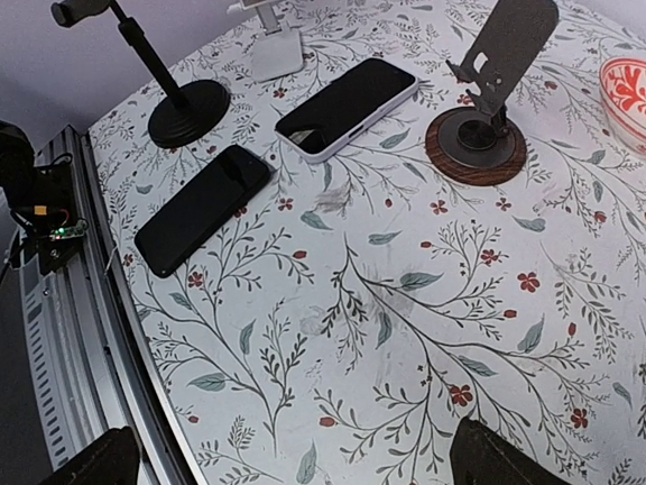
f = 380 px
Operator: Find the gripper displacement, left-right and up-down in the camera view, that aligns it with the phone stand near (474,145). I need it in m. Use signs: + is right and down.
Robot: (0.158, -0.049)
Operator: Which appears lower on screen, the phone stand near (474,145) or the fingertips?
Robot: the fingertips
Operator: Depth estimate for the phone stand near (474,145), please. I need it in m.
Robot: 0.290
